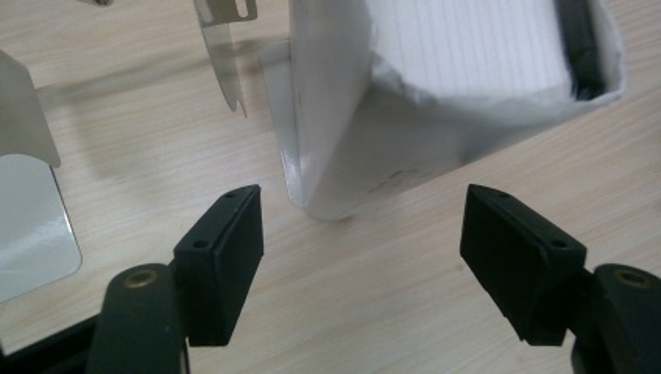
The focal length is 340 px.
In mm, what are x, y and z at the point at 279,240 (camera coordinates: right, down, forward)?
(-37, 39, 248)

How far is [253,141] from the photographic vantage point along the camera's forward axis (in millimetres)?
258

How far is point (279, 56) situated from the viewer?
0.27 m

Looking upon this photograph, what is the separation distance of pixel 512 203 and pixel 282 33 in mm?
242

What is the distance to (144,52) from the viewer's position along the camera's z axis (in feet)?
0.84

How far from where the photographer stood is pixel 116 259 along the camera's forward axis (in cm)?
23.2

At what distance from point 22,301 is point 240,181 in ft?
0.53

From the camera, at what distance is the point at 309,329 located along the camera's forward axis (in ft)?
0.79

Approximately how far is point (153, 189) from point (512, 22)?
0.807 feet

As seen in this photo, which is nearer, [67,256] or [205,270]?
[205,270]

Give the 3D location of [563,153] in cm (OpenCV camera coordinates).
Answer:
(20.2, -2.9, 29.2)

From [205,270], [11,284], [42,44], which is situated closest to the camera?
[205,270]

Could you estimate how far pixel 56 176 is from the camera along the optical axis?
0.23 meters

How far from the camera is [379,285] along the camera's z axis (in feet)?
0.83

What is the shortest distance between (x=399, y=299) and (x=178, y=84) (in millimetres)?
234

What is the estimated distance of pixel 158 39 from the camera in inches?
10.23

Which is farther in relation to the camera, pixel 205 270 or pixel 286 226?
pixel 286 226
